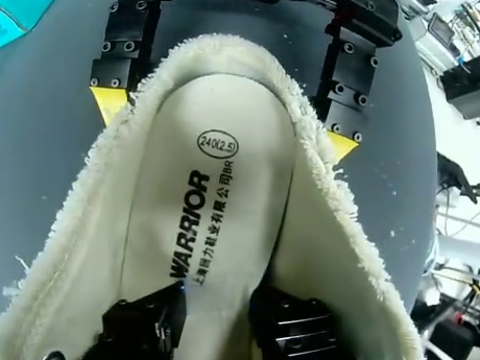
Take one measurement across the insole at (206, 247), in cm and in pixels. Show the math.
Physical size ≈ 6.7 cm
Edges: (128, 232), (269, 260)
Size in the image = √((269 - 128)² + (260 - 232)²) = 144 px
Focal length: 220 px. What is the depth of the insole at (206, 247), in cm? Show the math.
Depth = focal length × physical size / size in the image = 220 × 6.7 / 144 = 10.2 cm
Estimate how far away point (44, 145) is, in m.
0.115
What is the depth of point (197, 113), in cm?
9.3
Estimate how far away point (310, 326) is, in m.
0.064
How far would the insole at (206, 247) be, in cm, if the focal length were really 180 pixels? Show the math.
Depth = focal length × physical size / size in the image = 180 × 6.7 / 144 = 8.4 cm
